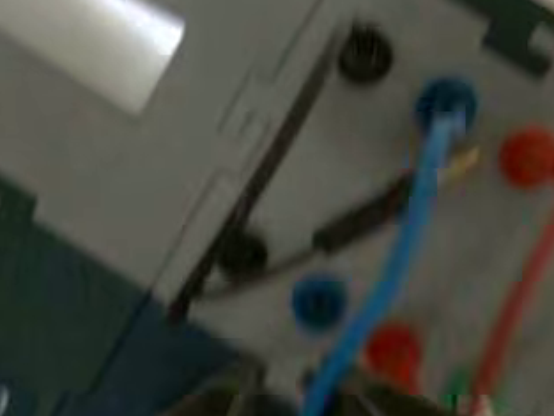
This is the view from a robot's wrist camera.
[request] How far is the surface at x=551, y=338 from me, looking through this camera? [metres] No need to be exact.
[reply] 0.19 m
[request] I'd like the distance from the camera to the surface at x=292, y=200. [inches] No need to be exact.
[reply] 7 in
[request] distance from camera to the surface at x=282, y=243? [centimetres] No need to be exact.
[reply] 19 cm
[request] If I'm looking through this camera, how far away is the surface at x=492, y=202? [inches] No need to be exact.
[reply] 7 in
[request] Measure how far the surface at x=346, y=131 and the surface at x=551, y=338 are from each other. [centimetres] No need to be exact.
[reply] 7 cm
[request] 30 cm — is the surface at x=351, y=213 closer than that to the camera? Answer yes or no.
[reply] yes
